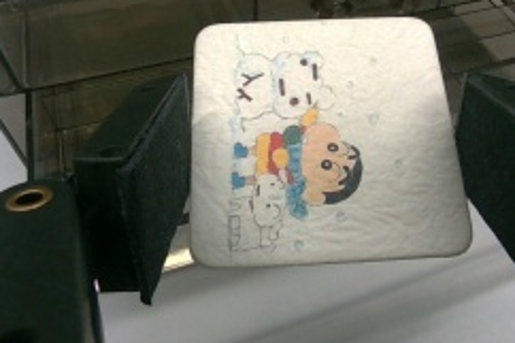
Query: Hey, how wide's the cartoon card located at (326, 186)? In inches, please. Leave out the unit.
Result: 2.2
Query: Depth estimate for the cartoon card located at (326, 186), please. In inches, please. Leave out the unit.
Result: 3.7
